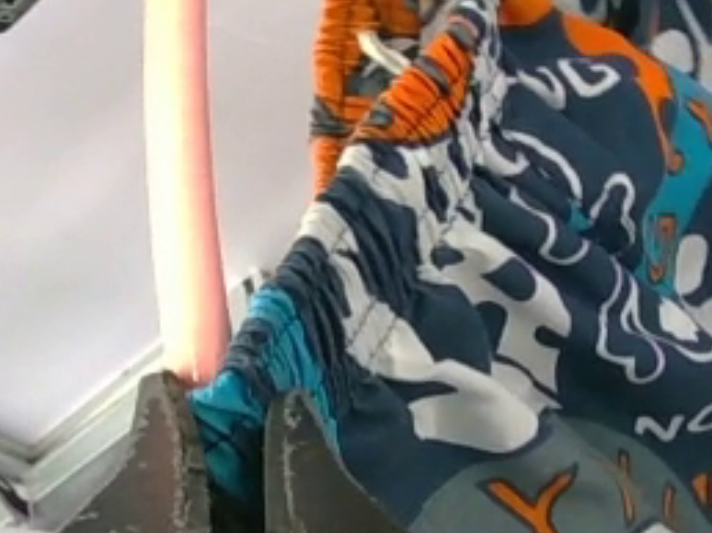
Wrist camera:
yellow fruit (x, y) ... No yellow fruit visible.
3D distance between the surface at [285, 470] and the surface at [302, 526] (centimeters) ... 1.4
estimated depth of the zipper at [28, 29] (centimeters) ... No zipper visible.
